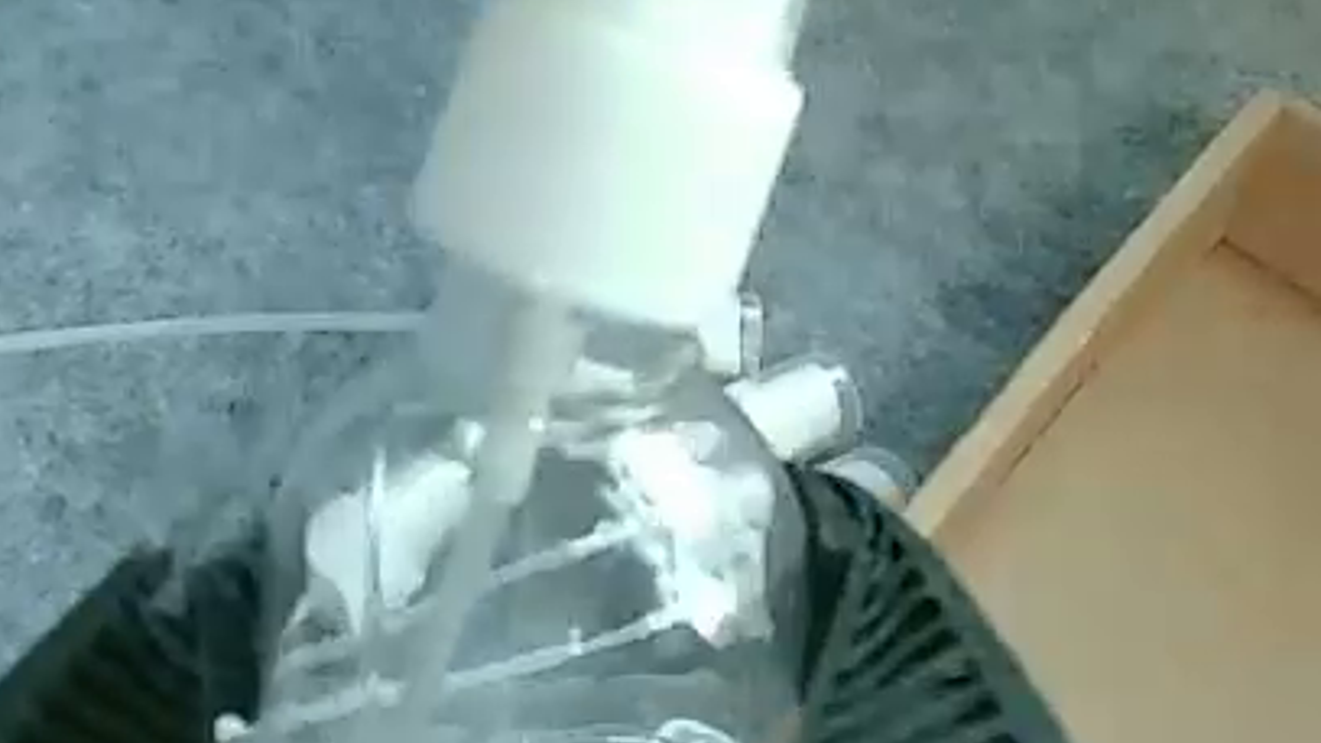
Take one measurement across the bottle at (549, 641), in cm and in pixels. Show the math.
True size: about 3.9 cm
Edges: (270, 635), (799, 647)
Size in the image = sqrt((799 - 270)^2 + (647 - 635)^2) = 529 px
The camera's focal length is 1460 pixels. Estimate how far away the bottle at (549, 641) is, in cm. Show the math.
Distance = focal length * true size / size in the image = 1460 * 3.9 / 529 = 10.8 cm
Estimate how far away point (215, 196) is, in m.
0.293
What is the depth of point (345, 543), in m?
0.105
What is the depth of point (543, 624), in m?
0.105
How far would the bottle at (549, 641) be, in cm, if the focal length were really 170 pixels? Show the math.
Distance = focal length * true size / size in the image = 170 * 3.9 / 529 = 1.3 cm
